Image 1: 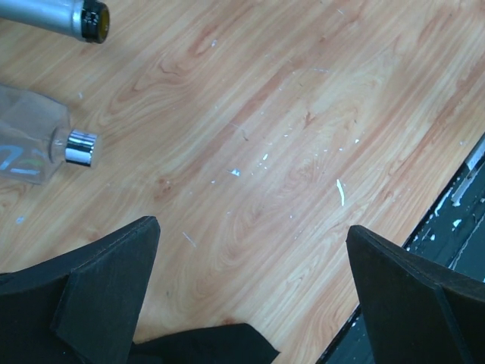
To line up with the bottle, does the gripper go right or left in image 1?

left

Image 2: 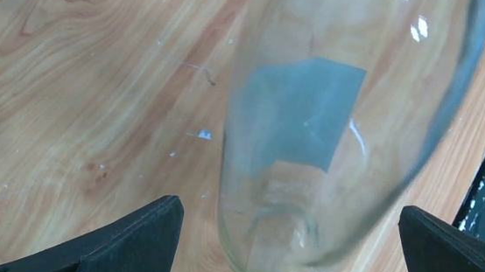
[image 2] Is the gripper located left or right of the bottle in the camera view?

left

